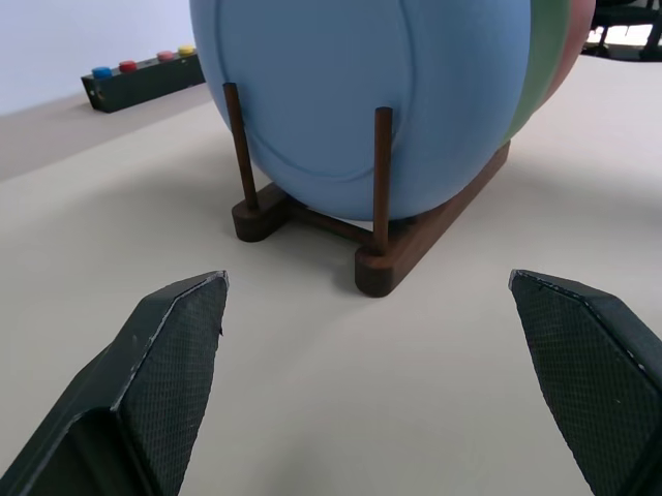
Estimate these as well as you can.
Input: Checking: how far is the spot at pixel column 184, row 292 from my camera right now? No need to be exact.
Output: about 78mm
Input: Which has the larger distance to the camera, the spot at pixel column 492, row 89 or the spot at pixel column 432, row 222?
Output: the spot at pixel column 432, row 222
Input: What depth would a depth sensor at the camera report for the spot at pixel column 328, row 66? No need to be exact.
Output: about 184mm
